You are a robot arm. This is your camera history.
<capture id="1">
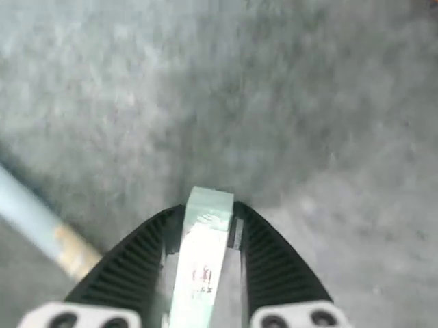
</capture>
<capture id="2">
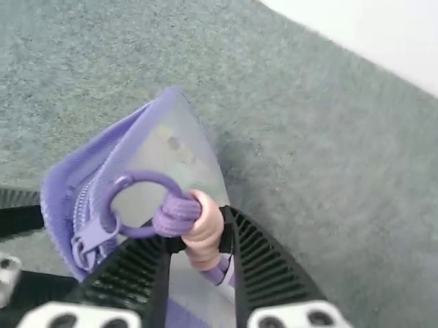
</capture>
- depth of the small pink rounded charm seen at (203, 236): 10.8 cm
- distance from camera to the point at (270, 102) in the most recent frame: 38.9 cm
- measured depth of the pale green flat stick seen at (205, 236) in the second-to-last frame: 11.3 cm
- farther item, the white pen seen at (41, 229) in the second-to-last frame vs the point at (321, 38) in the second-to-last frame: the white pen seen at (41, 229) in the second-to-last frame
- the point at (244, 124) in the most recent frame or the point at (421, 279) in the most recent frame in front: the point at (421, 279) in the most recent frame
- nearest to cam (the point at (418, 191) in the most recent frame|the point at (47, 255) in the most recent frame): the point at (47, 255) in the most recent frame
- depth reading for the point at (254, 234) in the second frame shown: 11.1 cm
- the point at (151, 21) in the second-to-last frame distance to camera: 9.9 cm
